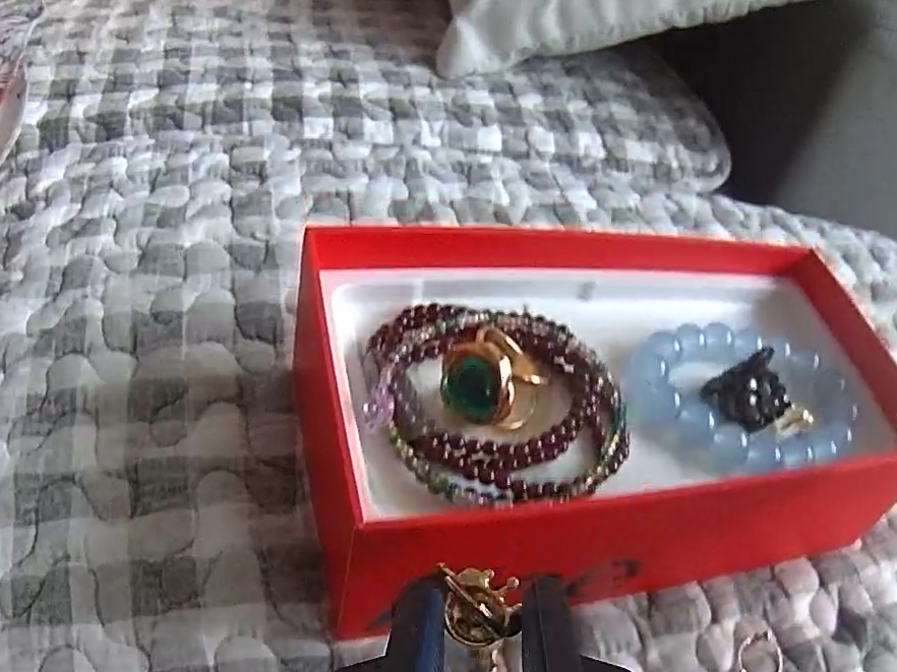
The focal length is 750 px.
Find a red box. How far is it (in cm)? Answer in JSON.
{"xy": [650, 538], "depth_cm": 17.9}
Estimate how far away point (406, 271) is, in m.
0.210
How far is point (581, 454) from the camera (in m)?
0.189
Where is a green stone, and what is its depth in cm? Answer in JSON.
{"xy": [469, 390], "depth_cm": 18.5}
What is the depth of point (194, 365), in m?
0.223
